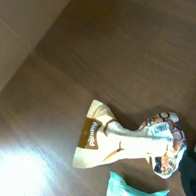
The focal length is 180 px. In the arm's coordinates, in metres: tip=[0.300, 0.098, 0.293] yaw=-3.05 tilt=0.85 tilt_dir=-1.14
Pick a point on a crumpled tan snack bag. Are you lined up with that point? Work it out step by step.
Crumpled tan snack bag: pixel (123, 142)
Going straight down, the gripper lands at: (143, 159)
Error right in the picture ≈ -0.032 m
Error up in the picture ≈ 0.033 m
Picture right, in the arm's axes = (cos(yaw), sin(yaw)) = (cos(-3.05), sin(-3.05)) = (-0.996, -0.091)
Picture up, in the arm's axes = (-sin(yaw), cos(yaw)) = (0.091, -0.996)
Move = error right × picture right + error up × picture up = -0.032 × (-0.996, -0.091) + 0.033 × (0.091, -0.996) = (0.035, -0.030) m
Goal = tip + move = (0.300, 0.098) + (0.035, -0.030) = (0.335, 0.068) m
Length of the move = √(0.035² + (-0.030)²) = 0.046 m
Lined up (within 0.02 m)? 0.046 ≥ 0.02, so no
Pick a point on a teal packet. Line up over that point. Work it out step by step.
Teal packet: pixel (120, 188)
Going straight down, the gripper lands at: (143, 159)
Error right in the picture ≈ -0.044 m
Error up in the picture ≈ -0.051 m
Picture right, in the arm's axes = (cos(yaw), sin(yaw)) = (cos(-3.05), sin(-3.05)) = (-0.996, -0.091)
Picture up, in the arm's axes = (-sin(yaw), cos(yaw)) = (0.091, -0.996)
Move = error right × picture right + error up × picture up = -0.044 × (-0.996, -0.091) + (-0.051) × (0.091, -0.996) = (0.039, 0.055) m
Goal = tip + move = (0.300, 0.098) + (0.039, 0.055) = (0.339, 0.153) m
Length of the move = √(0.039² + 0.055²) = 0.067 m
Lined up to begin with (within 0.02 m)? 0.067 ≥ 0.02, so no
